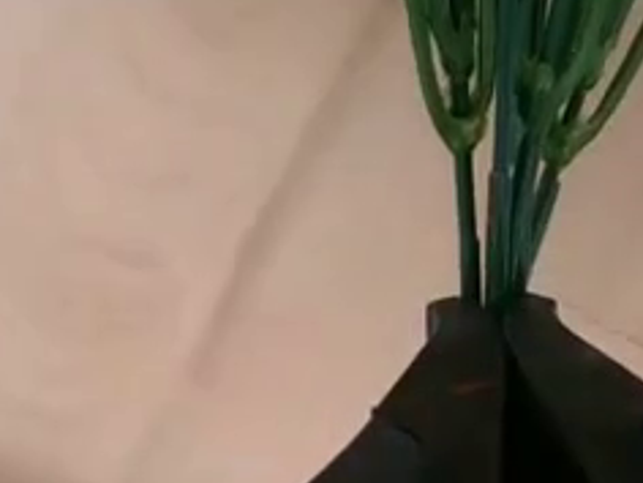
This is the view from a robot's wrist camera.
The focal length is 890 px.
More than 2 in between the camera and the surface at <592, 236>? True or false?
True
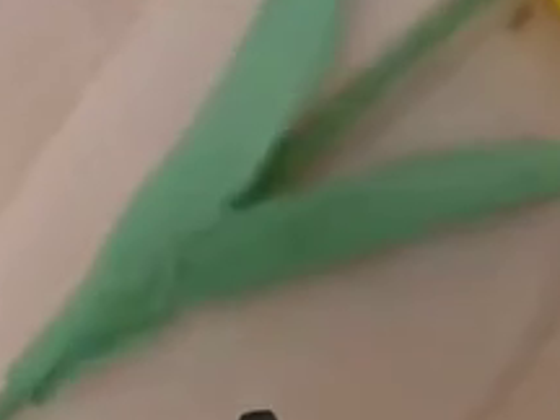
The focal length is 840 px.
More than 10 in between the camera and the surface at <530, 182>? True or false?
False
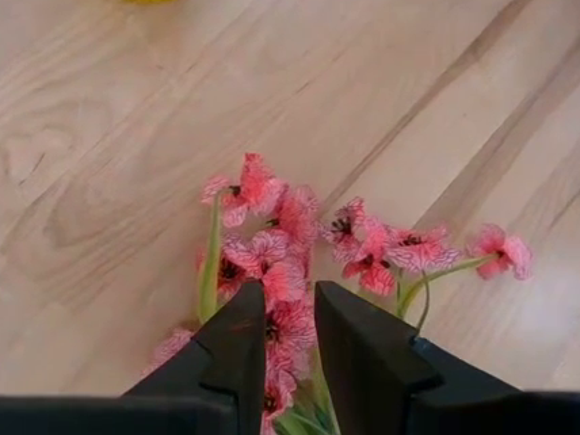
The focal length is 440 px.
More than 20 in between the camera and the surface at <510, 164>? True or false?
False
